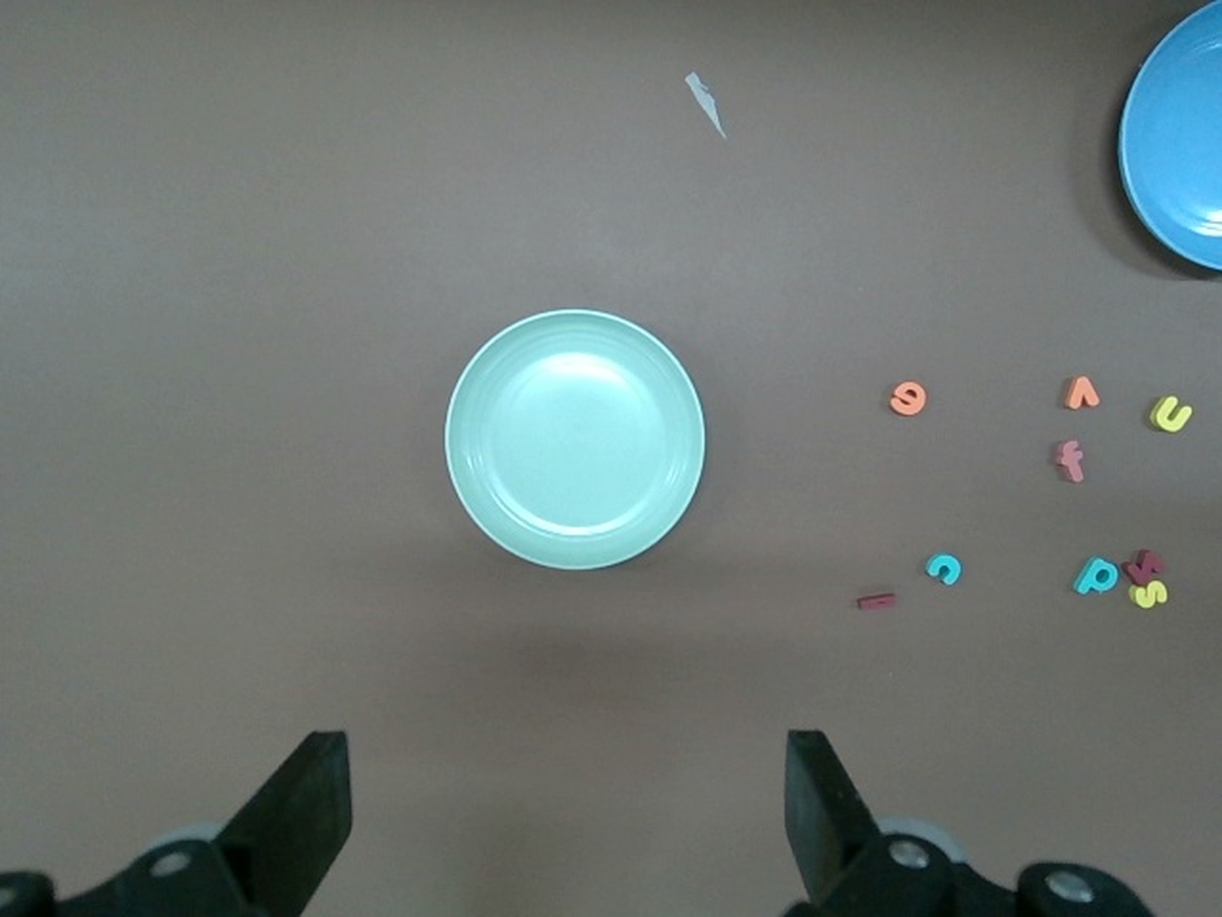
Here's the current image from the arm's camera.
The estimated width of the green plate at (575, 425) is 195 mm.
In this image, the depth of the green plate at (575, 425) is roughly 578 mm.
